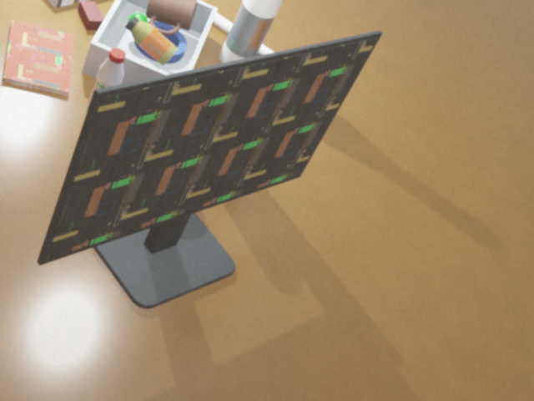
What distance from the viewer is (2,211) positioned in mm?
1560

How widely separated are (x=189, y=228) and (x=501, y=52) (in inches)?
50.99

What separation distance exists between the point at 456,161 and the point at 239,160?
2.593ft

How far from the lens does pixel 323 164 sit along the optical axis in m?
1.965

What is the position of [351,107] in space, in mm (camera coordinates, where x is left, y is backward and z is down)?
(-193, -2147, -212)

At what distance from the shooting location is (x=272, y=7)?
196.4 centimetres

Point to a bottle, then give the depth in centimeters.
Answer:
(151,40), 191.3 centimeters

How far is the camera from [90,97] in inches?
70.29

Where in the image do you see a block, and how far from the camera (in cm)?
(90, 15), 196.9 cm

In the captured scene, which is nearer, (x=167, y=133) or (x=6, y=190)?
(x=167, y=133)

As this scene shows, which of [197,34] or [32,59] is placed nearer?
[32,59]

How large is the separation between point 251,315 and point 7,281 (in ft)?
1.341

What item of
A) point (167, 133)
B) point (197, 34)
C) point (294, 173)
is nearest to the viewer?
point (167, 133)

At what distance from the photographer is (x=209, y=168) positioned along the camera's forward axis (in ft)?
4.866

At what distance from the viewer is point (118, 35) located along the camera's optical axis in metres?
1.997

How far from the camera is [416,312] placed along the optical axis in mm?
1770

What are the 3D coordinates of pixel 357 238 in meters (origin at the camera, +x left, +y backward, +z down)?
(-0.177, -1.848, 0.074)

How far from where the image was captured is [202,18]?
6.854 feet

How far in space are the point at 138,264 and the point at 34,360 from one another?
261 millimetres
